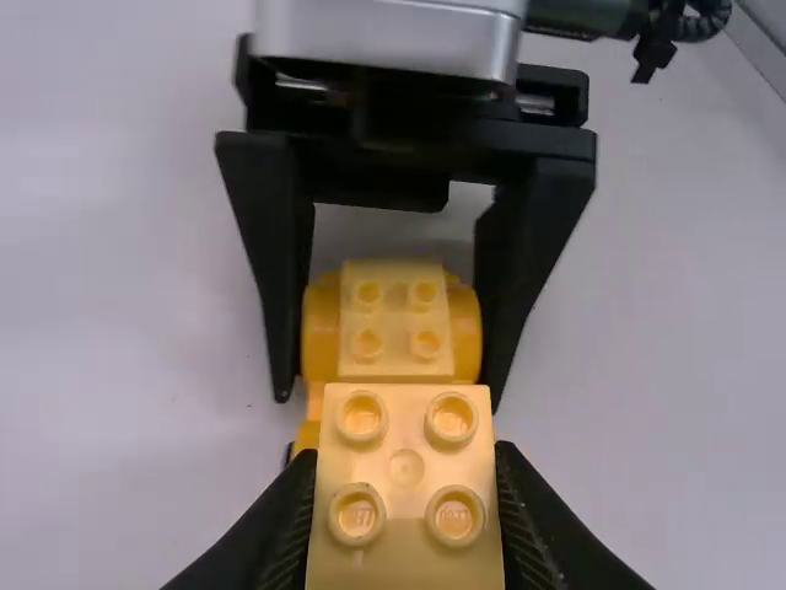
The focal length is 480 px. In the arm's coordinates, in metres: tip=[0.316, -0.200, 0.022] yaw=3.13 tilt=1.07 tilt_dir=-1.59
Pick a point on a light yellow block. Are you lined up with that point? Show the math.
Light yellow block: pixel (405, 472)
Going straight down, the gripper lands at: (406, 473)
Error right in the image ~ 0.000 m
Error up in the image ~ -0.003 m
Image right, in the arm's axes = (cos(yaw), sin(yaw)) = (cos(3.13), sin(3.13)) = (-1.000, 0.012)
Image up, in the arm's axes = (-sin(yaw), cos(yaw)) = (-0.012, -1.000)
Move = error right * image right + error up * image up = 0.000 * (-1.000, 0.012) + (-0.003) * (-0.012, -1.000) = (0.000, 0.003) m
New position = tip + move = (0.316, -0.200) + (0.000, 0.003) = (0.316, -0.197) m
Distance to move = sqrt(0.000**2 + 0.003**2) = 0.003 m
Lined up (within 0.02 m)? 0.003 < 0.02, so yes
